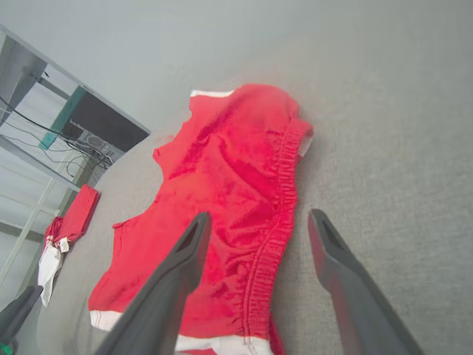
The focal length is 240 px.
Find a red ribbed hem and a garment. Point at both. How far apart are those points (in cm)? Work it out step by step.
Red ribbed hem: at (268, 257), depth: about 17.4 cm
Garment: at (229, 158), depth: about 25.2 cm
Difference in the image plane: about 8.4 cm
Depth difference = 25.2 - 17.4 = 7.8 cm
Total distance = sqrt(difference in the image plane^2 + depth difference^2) = sqrt(8.4^2 + 7.8^2) = 11.5 cm
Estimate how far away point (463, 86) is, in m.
0.18
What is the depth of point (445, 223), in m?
0.14
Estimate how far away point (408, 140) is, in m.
0.18
